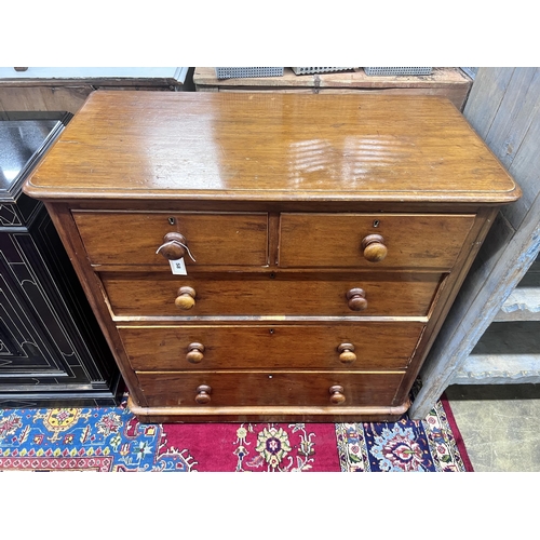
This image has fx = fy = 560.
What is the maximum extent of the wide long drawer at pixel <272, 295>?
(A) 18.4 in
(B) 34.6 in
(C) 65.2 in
B
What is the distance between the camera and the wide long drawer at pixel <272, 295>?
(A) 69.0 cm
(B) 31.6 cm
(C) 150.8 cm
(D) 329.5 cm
C
